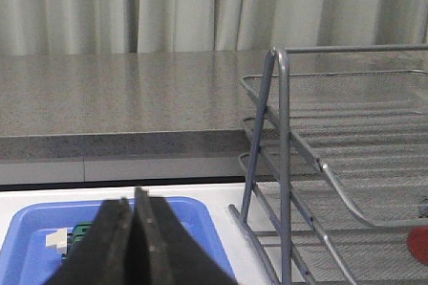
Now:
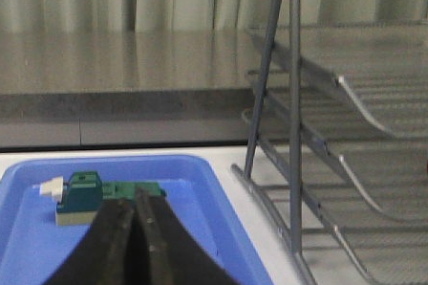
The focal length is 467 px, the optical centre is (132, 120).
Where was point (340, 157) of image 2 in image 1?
[325, 236]
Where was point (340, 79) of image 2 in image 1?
[324, 166]
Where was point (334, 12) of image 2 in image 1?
[334, 33]
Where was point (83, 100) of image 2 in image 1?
[86, 142]
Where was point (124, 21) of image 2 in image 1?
[127, 43]
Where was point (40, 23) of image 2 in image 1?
[44, 45]
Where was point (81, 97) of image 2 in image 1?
[84, 138]
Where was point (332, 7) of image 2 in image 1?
[332, 27]
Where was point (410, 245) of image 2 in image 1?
out of view
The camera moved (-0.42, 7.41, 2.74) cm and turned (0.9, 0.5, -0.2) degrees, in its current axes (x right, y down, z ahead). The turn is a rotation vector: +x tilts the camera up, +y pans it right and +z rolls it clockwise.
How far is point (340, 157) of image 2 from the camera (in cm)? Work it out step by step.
Same point in image 1: (325, 236)
Lens distortion: small
With the camera's turn undone = (325, 236) rotated by (-0.9, -0.5, 0.2) degrees = (321, 244)
Parallax in y = 244 − 157 = 87 px
Pixels from centre = 244 − 120 = 124 px
Depth = (focal length × move down − pixels from centre × move ahead) / parallax = (467 × 7.41 − 124 × 2.74) / 87 = (3460.47 − 339.76) / 87 = 3120.71 / 87 = 35.9 cm
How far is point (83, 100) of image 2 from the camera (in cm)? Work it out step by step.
Same point in image 1: (86, 142)
Lens distortion: small
With the camera's turn undone = (86, 142) rotated by (-0.9, -0.5, 0.2) degrees = (82, 149)
Parallax in y = 149 − 100 = 49 px
Pixels from centre = 149 − 120 = 29 px
Depth = (focal length × move down − pixels from centre × move ahead) / parallax = (467 × 7.41 − 29 × 2.74) / 49 = (3460.47 − 79.46) / 49 = 3381.01 / 49 = 69.0 cm
